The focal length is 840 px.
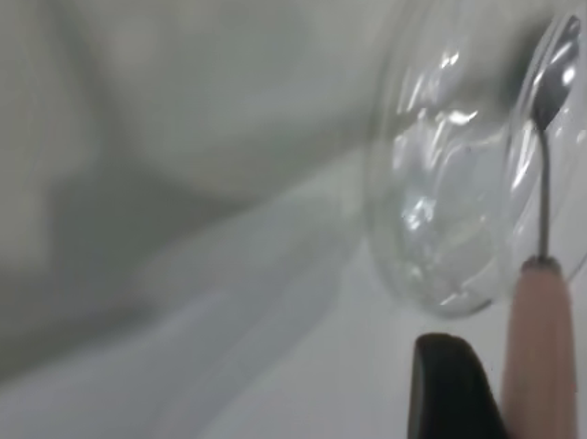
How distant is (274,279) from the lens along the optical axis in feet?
0.483

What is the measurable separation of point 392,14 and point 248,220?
0.159 ft

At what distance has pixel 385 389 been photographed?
7.50 inches

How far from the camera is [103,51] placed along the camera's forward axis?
0.107 meters

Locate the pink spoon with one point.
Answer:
[539,374]

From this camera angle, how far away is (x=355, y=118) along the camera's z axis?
154 mm

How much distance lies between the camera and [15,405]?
0.110 metres

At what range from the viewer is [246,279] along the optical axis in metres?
0.141

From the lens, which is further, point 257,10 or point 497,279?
point 497,279

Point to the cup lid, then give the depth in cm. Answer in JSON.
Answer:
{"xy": [452, 182], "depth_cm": 18.8}

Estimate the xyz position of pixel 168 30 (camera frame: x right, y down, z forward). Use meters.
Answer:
(-0.017, -0.026, 0.114)

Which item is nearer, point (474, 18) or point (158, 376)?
point (158, 376)

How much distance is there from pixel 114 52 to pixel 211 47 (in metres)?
0.018

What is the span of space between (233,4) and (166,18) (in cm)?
1.3

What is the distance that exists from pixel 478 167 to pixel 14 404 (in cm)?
12.3

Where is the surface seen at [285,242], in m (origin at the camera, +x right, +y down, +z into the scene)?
(-0.001, 0.004, 0.147)

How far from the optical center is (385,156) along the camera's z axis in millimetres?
164

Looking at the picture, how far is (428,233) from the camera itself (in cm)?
18.6

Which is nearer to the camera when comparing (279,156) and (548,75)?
(279,156)
